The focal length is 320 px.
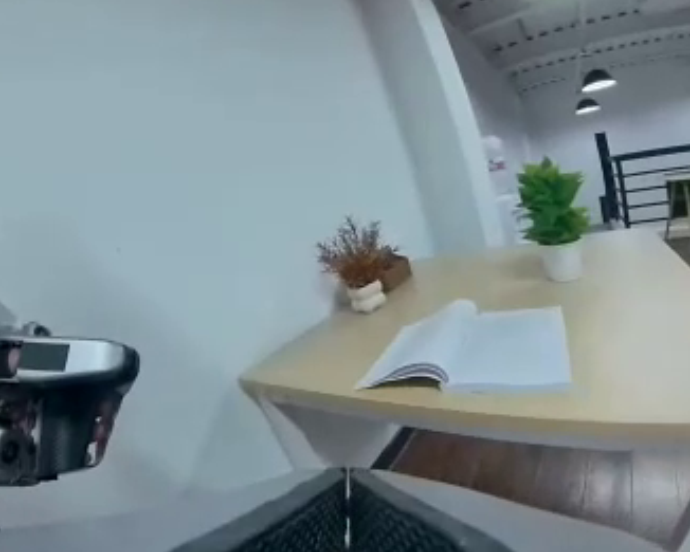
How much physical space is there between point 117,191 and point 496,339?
831 mm

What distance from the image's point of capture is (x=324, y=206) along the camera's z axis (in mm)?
1133

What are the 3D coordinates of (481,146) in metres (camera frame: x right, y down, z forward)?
(0.898, -0.874, 1.982)

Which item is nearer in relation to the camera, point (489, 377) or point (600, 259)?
point (489, 377)

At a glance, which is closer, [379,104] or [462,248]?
[379,104]

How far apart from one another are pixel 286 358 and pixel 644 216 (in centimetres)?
439.5

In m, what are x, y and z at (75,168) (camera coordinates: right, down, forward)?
(-0.566, -0.241, 0.552)

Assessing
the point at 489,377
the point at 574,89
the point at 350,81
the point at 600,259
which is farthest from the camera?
the point at 574,89

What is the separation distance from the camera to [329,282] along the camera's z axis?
3.598ft

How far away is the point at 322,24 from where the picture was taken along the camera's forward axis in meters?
1.29

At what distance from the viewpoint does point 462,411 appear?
39.6cm

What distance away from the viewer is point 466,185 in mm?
1699

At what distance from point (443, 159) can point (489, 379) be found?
156.4 cm

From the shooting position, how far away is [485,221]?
1792 mm

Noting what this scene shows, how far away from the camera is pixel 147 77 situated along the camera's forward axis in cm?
68.9

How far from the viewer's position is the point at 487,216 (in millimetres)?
1836

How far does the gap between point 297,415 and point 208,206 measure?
23.84 inches

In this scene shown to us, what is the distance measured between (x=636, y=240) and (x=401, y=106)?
1387mm

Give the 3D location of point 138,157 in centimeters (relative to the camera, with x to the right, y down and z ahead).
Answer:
(-48.0, -28.6, 66.5)

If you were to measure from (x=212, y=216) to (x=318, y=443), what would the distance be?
0.73m

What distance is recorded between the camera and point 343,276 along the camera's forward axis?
0.92m

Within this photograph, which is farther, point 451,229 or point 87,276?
point 451,229

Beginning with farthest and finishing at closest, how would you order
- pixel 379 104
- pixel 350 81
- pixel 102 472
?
pixel 379 104
pixel 350 81
pixel 102 472
